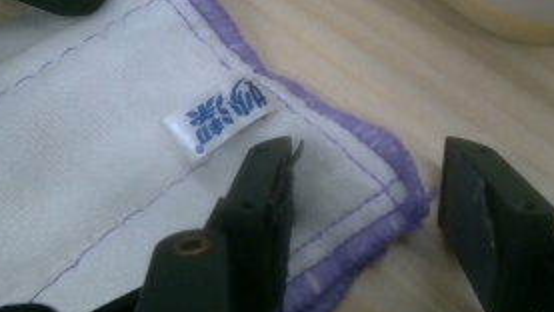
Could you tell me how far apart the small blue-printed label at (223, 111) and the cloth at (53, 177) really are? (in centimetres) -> 4.5 cm
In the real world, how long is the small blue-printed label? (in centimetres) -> 2.6 cm
